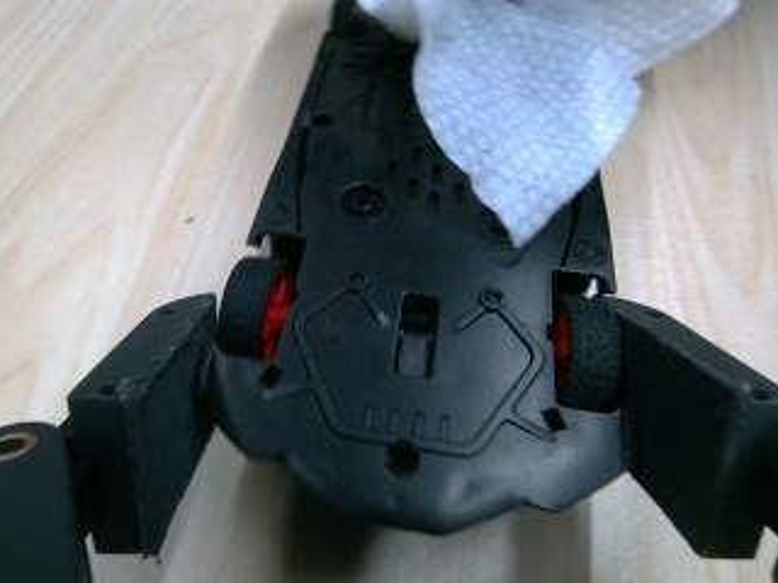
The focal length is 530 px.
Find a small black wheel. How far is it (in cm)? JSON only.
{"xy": [584, 331], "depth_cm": 8.0}
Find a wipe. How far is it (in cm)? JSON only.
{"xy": [528, 64], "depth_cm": 10.1}
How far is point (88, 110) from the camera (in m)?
0.170
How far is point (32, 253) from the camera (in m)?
0.141
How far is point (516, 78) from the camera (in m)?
0.099
